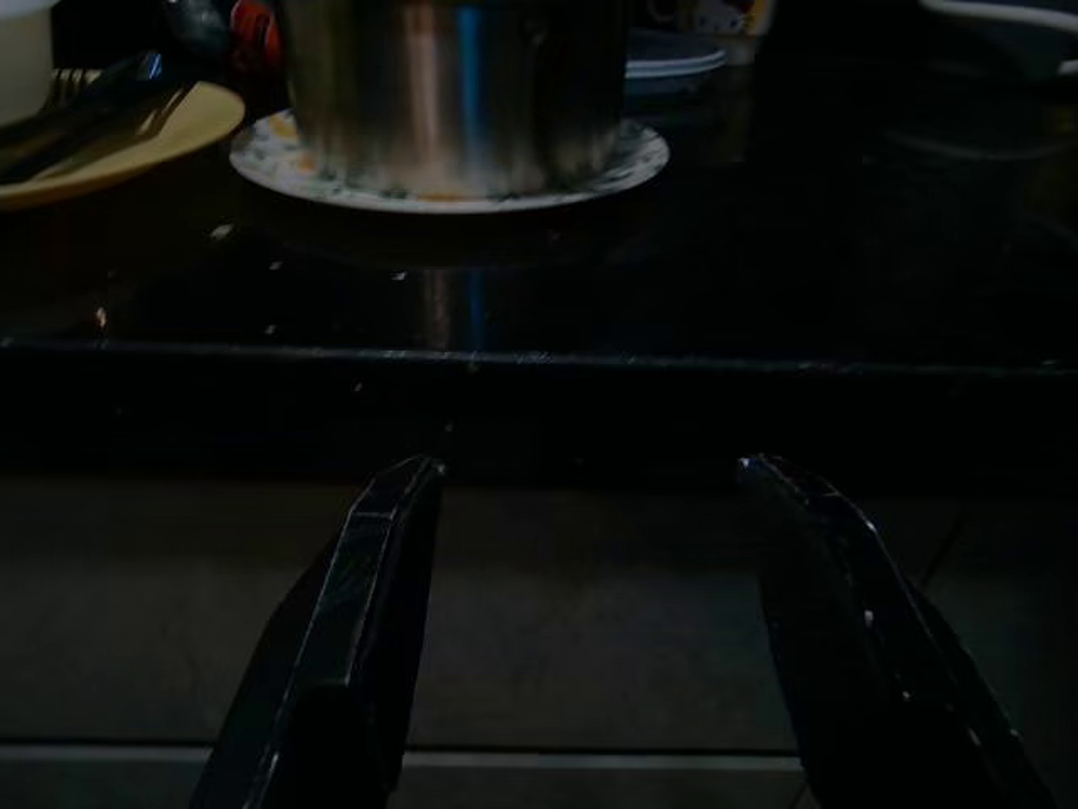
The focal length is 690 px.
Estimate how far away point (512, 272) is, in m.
0.231
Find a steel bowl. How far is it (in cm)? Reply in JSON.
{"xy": [388, 101], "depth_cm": 25.4}
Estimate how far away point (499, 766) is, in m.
0.343
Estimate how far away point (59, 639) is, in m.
0.289
